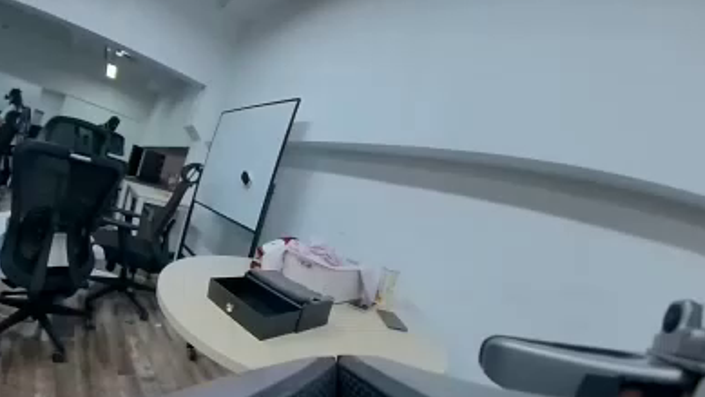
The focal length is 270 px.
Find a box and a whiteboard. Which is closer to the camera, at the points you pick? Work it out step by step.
Box: pixel (269, 305), depth ≈ 72.8 cm
Whiteboard: pixel (249, 138), depth ≈ 193.3 cm
Compare the depths: 72.8 < 193.3
Closer: box
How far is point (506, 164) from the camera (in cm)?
99.2
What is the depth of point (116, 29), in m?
2.064
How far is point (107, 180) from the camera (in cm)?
108.8
